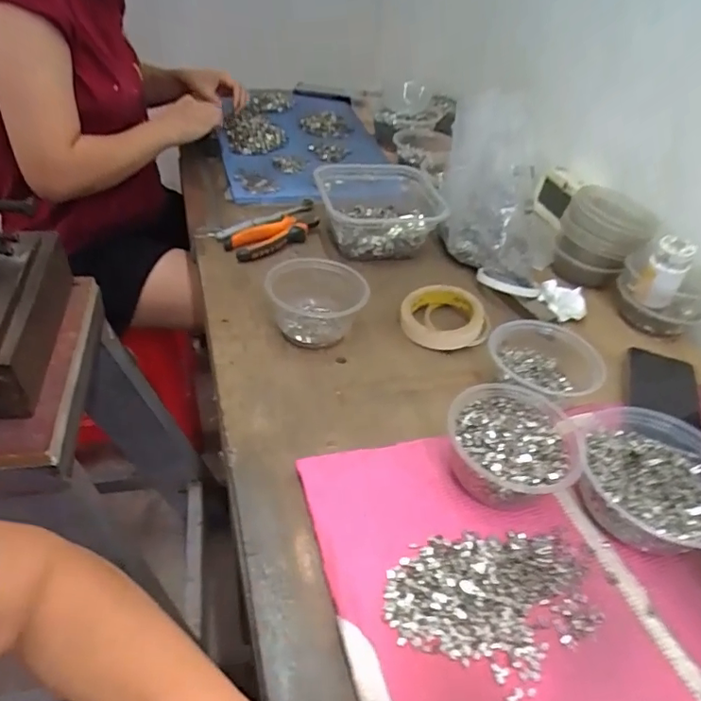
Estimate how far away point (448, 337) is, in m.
0.65
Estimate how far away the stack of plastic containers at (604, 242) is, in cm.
77.1
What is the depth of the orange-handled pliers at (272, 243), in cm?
76.9
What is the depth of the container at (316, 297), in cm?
62.8
